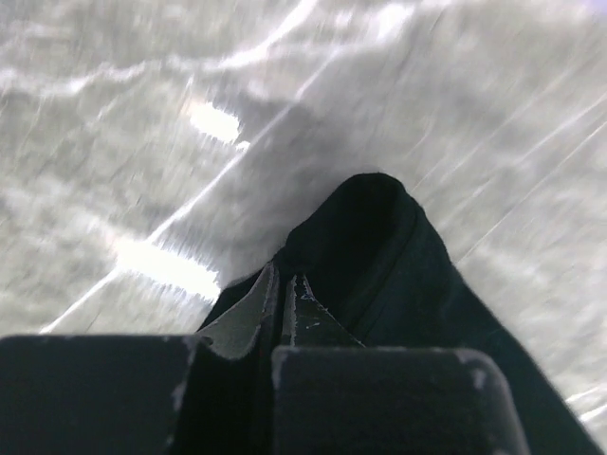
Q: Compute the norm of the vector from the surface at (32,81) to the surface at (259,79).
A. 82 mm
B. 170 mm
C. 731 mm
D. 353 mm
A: A.
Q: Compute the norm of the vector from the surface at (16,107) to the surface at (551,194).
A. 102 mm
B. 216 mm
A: B.
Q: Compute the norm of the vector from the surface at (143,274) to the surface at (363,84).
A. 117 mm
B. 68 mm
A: A.
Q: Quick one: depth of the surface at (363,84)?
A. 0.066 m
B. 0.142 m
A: B.
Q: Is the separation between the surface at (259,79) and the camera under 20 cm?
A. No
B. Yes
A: B.
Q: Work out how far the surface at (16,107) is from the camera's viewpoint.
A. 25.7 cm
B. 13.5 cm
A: B.
